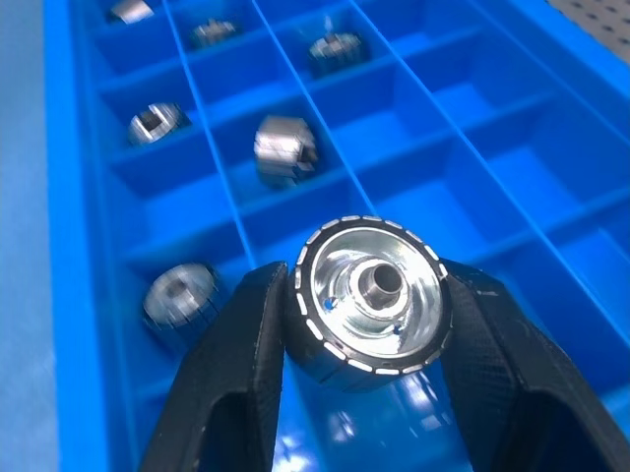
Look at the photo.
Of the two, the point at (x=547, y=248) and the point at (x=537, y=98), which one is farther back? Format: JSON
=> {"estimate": "point at (x=537, y=98)"}
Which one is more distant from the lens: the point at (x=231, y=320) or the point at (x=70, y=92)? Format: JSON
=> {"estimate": "point at (x=70, y=92)"}
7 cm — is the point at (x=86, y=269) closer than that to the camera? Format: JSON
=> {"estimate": false}
